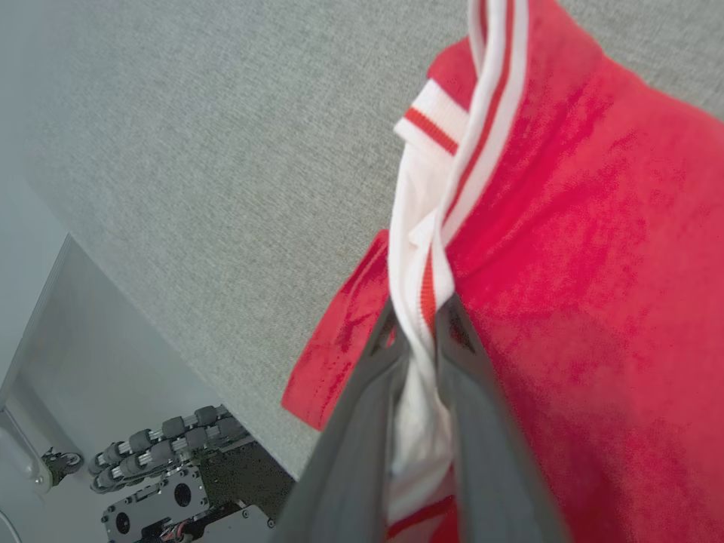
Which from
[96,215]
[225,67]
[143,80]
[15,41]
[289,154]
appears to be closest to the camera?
[289,154]

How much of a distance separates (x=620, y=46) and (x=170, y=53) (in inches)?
8.75

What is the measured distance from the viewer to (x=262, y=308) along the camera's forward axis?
0.576ft

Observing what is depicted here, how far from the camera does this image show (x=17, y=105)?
0.307 metres

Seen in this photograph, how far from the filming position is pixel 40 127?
0.932 ft

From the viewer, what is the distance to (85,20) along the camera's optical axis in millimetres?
265

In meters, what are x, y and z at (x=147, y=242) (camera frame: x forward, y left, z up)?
(0.219, 0.117, 0.016)

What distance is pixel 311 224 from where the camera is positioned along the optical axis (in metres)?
0.162

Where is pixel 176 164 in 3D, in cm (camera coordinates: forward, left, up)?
(20.6, 9.6, 5.6)

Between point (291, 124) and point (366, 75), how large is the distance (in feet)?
0.131

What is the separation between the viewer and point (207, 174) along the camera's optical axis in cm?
19.4

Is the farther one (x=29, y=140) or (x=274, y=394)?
(x=29, y=140)

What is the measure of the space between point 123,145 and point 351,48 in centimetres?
15.3

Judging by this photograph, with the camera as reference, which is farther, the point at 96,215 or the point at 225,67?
the point at 96,215

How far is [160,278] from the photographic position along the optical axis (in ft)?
0.710

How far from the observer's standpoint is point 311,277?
0.161 m

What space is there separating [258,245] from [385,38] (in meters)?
0.105

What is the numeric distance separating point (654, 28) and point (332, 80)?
12.1 centimetres

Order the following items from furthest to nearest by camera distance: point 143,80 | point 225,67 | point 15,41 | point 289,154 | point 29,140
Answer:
point 15,41 > point 29,140 > point 143,80 > point 225,67 > point 289,154

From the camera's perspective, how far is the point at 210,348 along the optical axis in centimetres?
19.9

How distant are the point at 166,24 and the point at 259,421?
0.224 meters

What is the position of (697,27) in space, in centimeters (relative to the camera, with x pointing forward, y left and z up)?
(10.2, -10.7, 7.9)

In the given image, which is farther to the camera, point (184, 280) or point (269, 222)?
point (184, 280)
